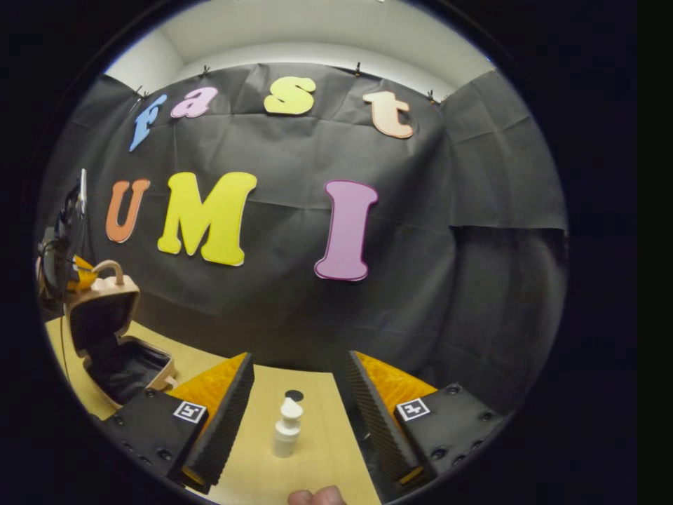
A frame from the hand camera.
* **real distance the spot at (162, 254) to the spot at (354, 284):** 0.630m
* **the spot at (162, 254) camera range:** 0.593m
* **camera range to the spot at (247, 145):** 0.622m
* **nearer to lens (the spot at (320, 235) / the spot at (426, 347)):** the spot at (320, 235)
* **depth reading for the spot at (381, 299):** 0.705m
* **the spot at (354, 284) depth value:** 0.684m
